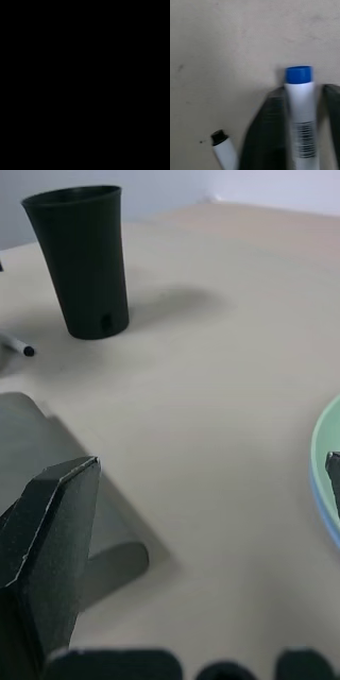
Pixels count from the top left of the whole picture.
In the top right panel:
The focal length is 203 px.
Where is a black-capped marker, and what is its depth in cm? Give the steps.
Position in the image: (223, 150)
Opposite edges: (216, 157), (235, 150)
Span in pixels = sqrt((235 - 216)^2 + (157 - 150)^2) = 20 px
Actual span ≈ 1.0 cm
Distance from the camera = focal length * actual span / span in pixels = 203 * 1.0 / 20 = 10.2 cm
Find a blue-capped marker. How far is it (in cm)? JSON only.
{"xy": [299, 115], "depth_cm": 9.6}
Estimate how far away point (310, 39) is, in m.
0.104
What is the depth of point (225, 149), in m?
0.106
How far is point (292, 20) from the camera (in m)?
0.103
